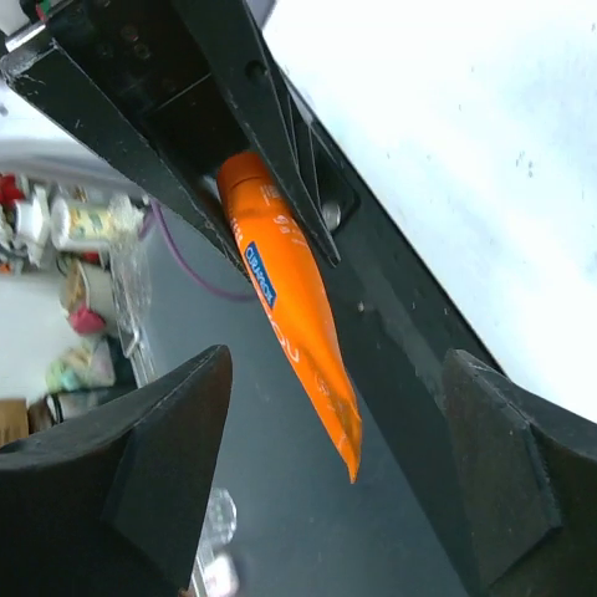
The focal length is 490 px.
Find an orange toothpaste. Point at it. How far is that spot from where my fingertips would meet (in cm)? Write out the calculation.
Where the fingertips would meet: at (334, 358), depth ≈ 14.9 cm
Orange toothpaste: at (270, 241), depth ≈ 18.3 cm
Ahead = object depth − fingertip depth = 18.3 − 14.9 = 3.4 cm
Right of the fingertips ≈ -2.5 cm
Down from the fingertips ≈ -3.9 cm
Distance = √(ahead² + right² + down²) = √(3.4² + (-2.5)² + (-3.9)²) = 5.7 cm
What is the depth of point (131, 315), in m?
0.896
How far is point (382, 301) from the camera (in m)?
0.470
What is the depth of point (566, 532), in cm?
6.8
